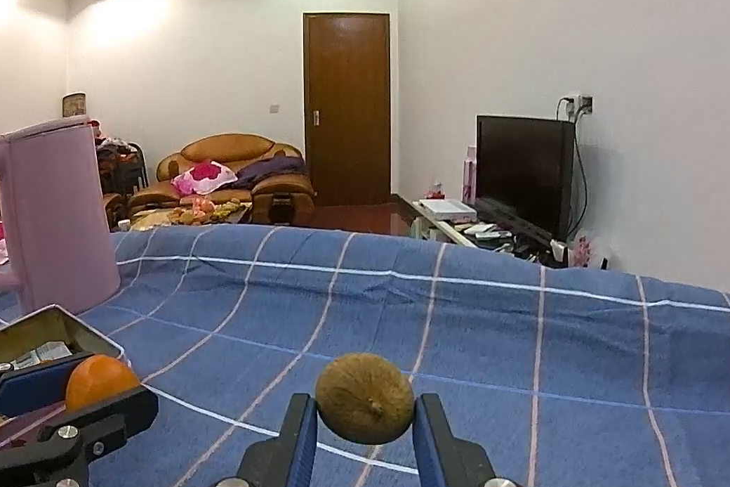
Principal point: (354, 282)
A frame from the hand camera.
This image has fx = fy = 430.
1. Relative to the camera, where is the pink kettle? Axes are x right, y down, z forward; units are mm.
(-329, -80, 371)
